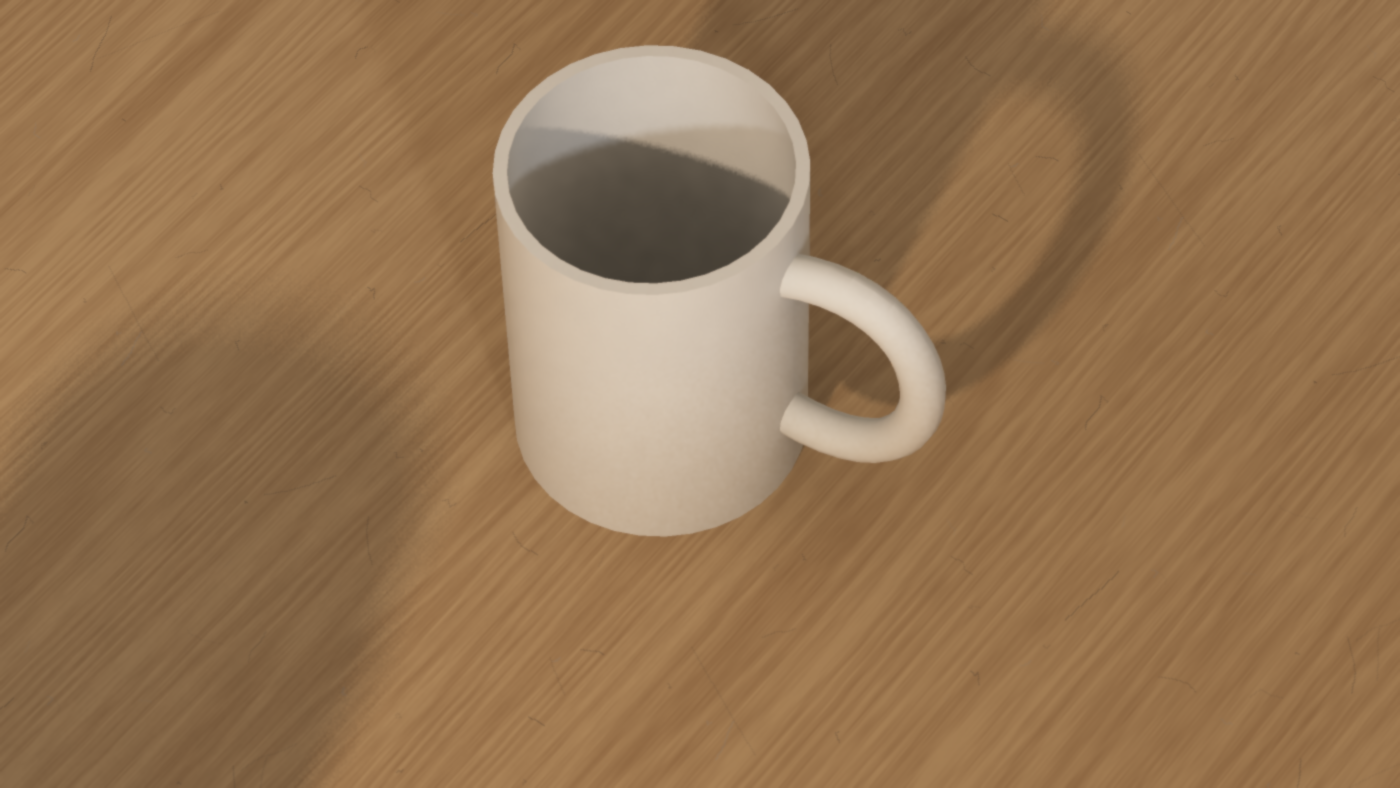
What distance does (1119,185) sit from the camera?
101.7 cm

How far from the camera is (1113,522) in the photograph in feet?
3.15

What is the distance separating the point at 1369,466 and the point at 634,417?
17.2cm

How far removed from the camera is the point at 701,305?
893 mm

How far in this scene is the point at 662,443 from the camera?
93.1cm

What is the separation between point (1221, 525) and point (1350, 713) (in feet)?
0.18

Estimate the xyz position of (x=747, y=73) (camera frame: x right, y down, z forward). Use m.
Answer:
(0.010, -0.069, 0.921)

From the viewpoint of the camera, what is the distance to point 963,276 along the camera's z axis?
100.2 cm

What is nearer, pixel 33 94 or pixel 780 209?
pixel 780 209

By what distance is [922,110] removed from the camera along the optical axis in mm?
1031

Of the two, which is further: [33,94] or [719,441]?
[33,94]

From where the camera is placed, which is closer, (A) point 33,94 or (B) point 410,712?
(B) point 410,712

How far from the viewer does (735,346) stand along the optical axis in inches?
35.82

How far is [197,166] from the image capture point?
1.02 meters

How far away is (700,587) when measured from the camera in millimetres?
953

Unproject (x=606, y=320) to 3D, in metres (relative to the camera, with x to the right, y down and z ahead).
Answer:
(-0.020, -0.015, 0.896)

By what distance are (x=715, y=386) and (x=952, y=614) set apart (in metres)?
0.08

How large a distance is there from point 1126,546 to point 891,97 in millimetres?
139

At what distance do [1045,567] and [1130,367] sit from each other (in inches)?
2.32

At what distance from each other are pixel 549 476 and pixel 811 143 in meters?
0.12

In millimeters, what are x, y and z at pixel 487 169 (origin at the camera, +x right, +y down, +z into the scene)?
(-51, -54, 1022)
